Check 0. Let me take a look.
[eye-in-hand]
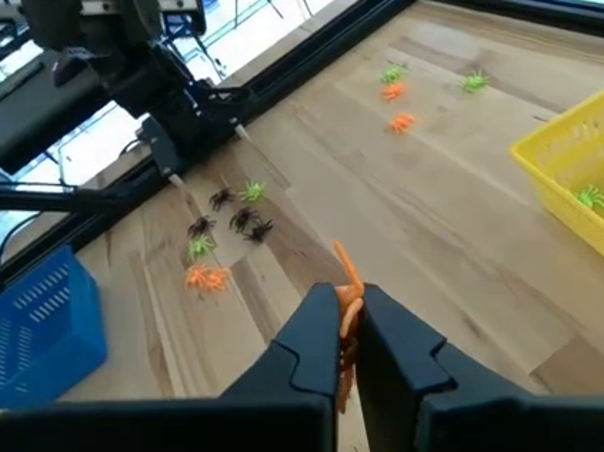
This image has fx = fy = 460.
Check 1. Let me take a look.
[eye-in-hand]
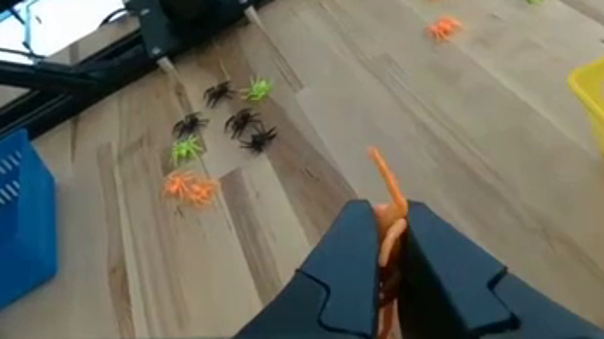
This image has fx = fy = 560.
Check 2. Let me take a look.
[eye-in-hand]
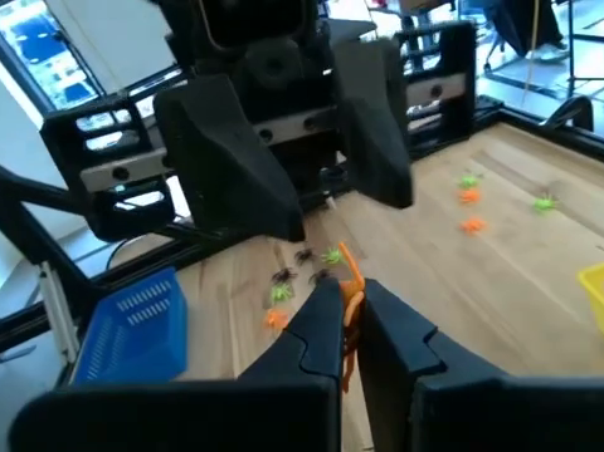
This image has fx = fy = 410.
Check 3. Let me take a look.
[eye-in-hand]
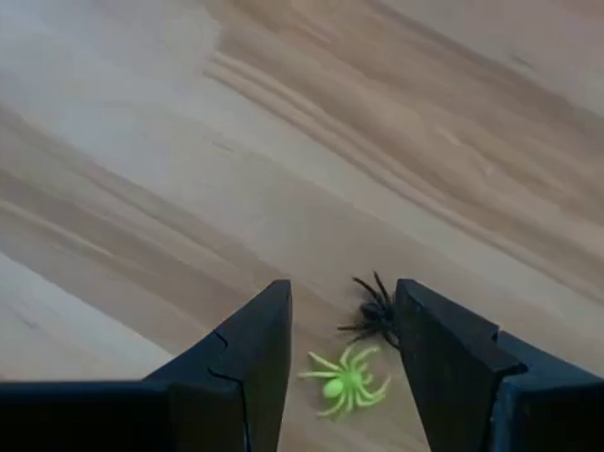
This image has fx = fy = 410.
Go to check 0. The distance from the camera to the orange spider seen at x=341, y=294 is 0.098 m.
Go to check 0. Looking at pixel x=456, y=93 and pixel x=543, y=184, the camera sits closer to pixel x=543, y=184.
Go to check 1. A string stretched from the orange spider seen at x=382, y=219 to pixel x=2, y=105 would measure 0.721 m.
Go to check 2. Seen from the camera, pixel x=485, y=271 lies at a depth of 0.415 m.
